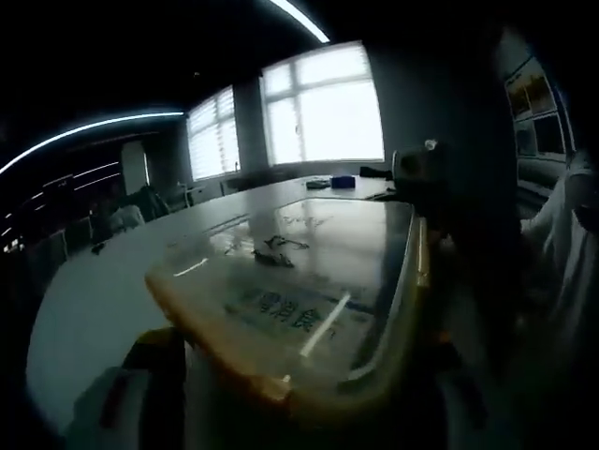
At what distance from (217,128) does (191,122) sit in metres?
1.171

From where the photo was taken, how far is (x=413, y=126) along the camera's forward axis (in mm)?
1854

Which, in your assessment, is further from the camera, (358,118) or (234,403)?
(358,118)

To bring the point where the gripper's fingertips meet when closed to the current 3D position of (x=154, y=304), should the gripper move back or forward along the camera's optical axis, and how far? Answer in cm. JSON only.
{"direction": "forward", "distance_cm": 9.2}

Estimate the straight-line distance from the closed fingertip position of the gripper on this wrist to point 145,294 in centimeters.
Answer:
26.9

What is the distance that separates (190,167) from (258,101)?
253.6 cm

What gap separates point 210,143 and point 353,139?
302.5 centimetres

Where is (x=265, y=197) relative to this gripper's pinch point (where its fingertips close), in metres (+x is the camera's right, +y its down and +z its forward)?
(-0.161, -0.247, 0.830)

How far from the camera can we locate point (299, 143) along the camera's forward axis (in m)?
2.742

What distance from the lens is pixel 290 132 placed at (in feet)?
8.964

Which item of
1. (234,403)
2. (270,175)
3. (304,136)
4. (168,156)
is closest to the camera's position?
(234,403)

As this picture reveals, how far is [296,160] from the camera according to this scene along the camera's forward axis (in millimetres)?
2865

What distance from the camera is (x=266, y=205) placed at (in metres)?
0.752

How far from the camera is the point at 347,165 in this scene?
246.7cm

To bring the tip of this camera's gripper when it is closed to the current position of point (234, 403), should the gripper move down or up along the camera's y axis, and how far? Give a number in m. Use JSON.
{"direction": "down", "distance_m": 0.068}

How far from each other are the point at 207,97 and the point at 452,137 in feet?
15.040

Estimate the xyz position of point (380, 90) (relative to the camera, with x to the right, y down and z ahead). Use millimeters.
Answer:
(1046, -1879, 1870)

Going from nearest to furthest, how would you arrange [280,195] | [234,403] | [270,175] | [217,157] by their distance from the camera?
[234,403], [280,195], [270,175], [217,157]

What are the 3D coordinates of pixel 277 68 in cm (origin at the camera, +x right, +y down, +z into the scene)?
(-34.6, -274.9, 236.9)

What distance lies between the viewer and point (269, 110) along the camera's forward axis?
2.764 metres

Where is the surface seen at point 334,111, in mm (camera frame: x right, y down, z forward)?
(485, -1709, 2272)

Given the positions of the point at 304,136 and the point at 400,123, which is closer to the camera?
the point at 400,123

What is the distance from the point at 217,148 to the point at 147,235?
12.054 feet

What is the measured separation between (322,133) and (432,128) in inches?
59.17

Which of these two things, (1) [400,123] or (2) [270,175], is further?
(2) [270,175]

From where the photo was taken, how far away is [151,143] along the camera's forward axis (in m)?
3.858

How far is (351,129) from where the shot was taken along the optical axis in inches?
89.39
